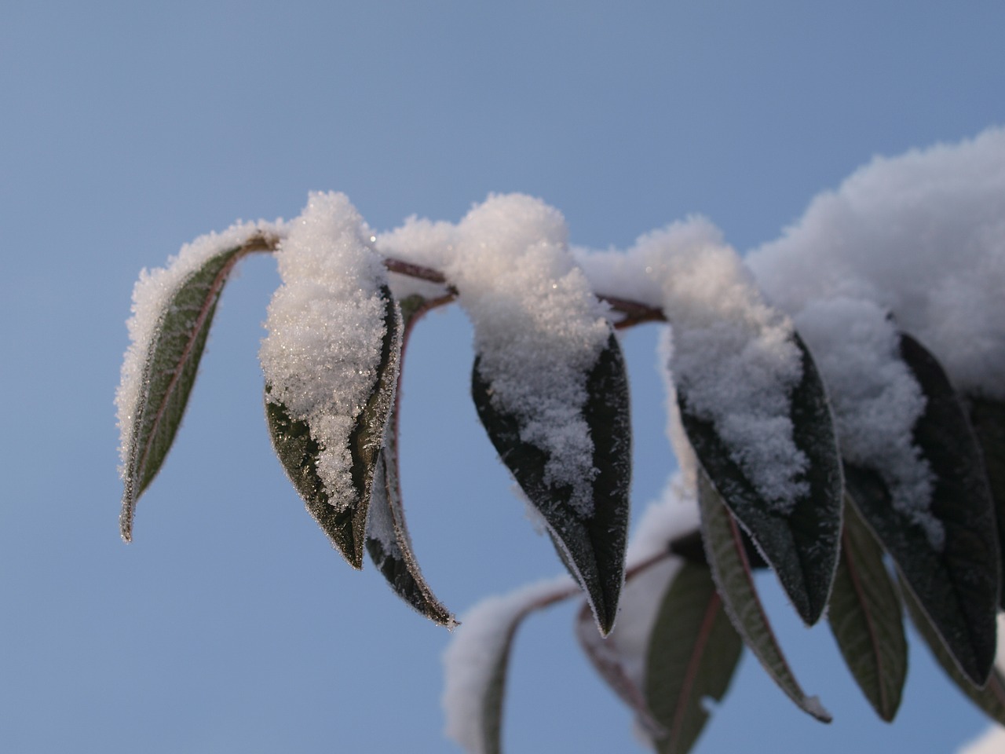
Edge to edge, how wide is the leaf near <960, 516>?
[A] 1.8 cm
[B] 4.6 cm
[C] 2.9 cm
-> A
